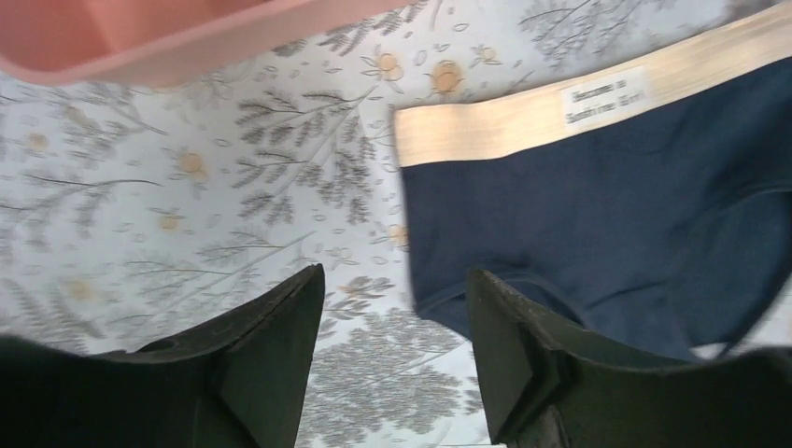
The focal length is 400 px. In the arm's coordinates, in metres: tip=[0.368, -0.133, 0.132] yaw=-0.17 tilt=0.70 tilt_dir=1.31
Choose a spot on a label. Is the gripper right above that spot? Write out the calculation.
Label: at (606, 98)
Going straight down, the gripper lands at: (379, 224)
Offset right in the image ≈ 0.145 m
Offset up in the image ≈ 0.084 m
Image right, in the arm's axes = (cos(yaw), sin(yaw)) = (cos(-0.17), sin(-0.17)) = (0.986, -0.169)
Image up, in the arm's axes = (-sin(yaw), cos(yaw)) = (0.169, 0.986)
Move = offset right × image right + offset up × image up = 0.145 × (0.986, -0.169) + 0.084 × (0.169, 0.986) = (0.157, 0.058) m
New position = tip + move = (0.368, -0.133) + (0.157, 0.058) = (0.525, -0.075) m
Length of the move = √(0.157² + 0.058²) = 0.167 m
Lined up (within 0.02 m)? 0.167 ≥ 0.02, so no
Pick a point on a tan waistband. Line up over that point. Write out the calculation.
Tan waistband: at (479, 131)
Going straight down, the gripper lands at: (379, 224)
Offset right in the image ≈ 0.060 m
Offset up in the image ≈ 0.061 m
Image right, in the arm's axes = (cos(yaw), sin(yaw)) = (cos(-0.17), sin(-0.17)) = (0.986, -0.169)
Image up, in the arm's axes = (-sin(yaw), cos(yaw)) = (0.169, 0.986)
Move = offset right × image right + offset up × image up = 0.060 × (0.986, -0.169) + 0.061 × (0.169, 0.986) = (0.069, 0.050) m
New position = tip + move = (0.368, -0.133) + (0.069, 0.050) = (0.437, -0.083) m
Length of the move = √(0.069² + 0.050²) = 0.085 m
Lined up before the move (within 0.02 m)? 0.085 ≥ 0.02, so no
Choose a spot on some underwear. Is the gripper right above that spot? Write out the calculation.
Underwear: at (598, 186)
Going straight down, the gripper lands at: (379, 224)
Offset right in the image ≈ 0.147 m
Offset up in the image ≈ 0.027 m
Image right, in the arm's axes = (cos(yaw), sin(yaw)) = (cos(-0.17), sin(-0.17)) = (0.986, -0.169)
Image up, in the arm's axes = (-sin(yaw), cos(yaw)) = (0.169, 0.986)
Move = offset right × image right + offset up × image up = 0.147 × (0.986, -0.169) + 0.027 × (0.169, 0.986) = (0.150, 0.002) m
New position = tip + move = (0.368, -0.133) + (0.150, 0.002) = (0.518, -0.131) m
Length of the move = √(0.150² + 0.002²) = 0.150 m
Lined up (within 0.02 m)? 0.150 ≥ 0.02, so no
